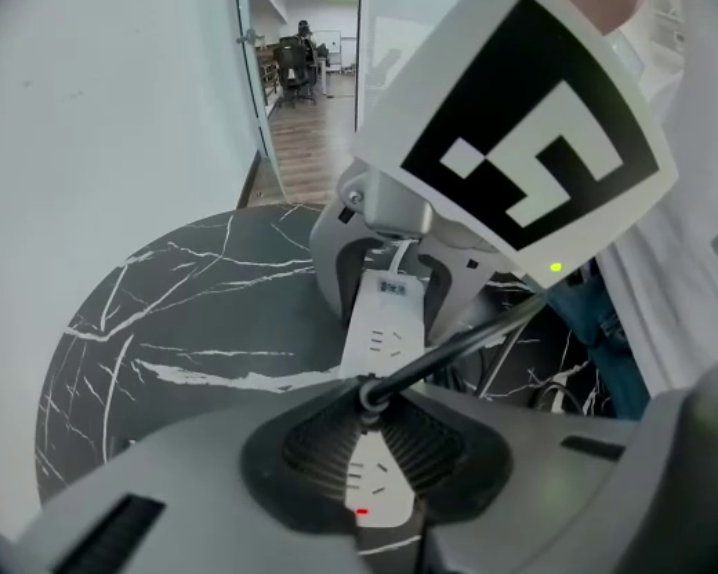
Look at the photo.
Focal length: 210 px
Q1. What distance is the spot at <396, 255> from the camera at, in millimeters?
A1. about 198 mm

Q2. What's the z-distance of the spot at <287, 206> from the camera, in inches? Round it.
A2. about 10 in

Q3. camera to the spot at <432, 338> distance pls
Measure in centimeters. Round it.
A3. about 16 cm

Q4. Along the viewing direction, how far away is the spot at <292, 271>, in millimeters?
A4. about 205 mm

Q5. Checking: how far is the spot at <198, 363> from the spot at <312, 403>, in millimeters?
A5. about 160 mm

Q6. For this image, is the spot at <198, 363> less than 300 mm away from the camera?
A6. yes

